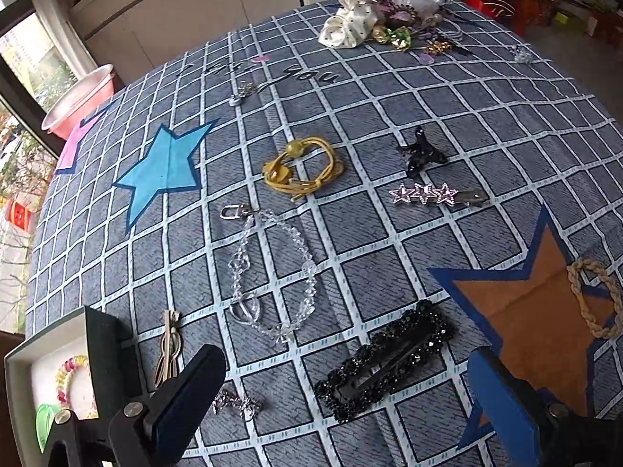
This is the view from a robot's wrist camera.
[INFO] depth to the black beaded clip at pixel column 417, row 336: 15 centimetres
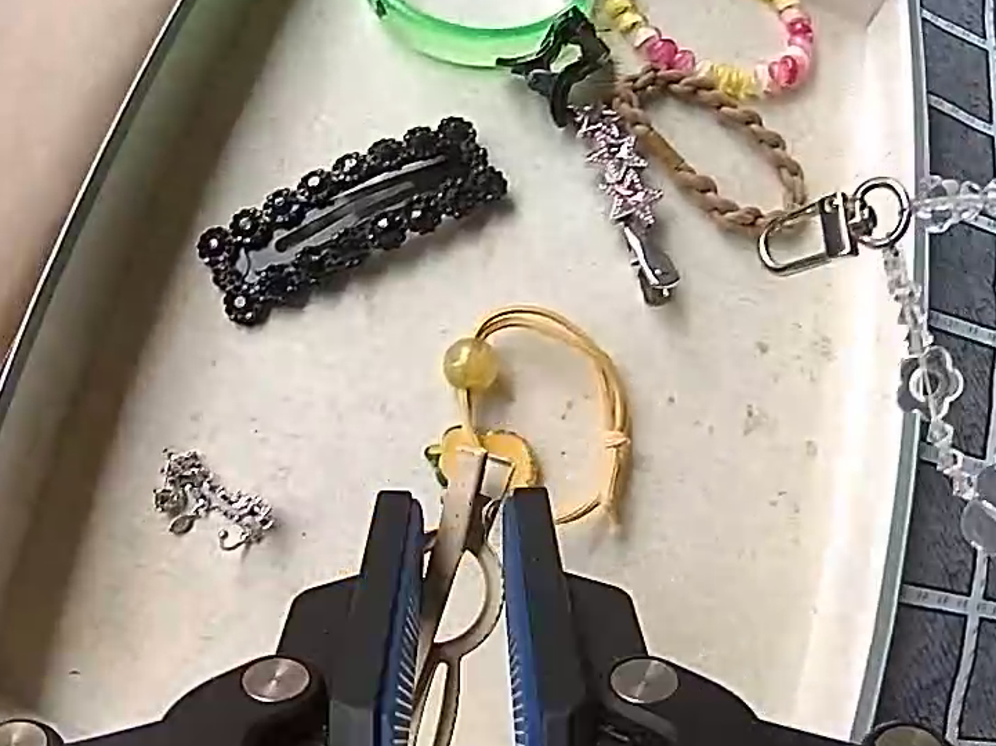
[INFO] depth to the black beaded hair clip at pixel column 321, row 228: 22 centimetres
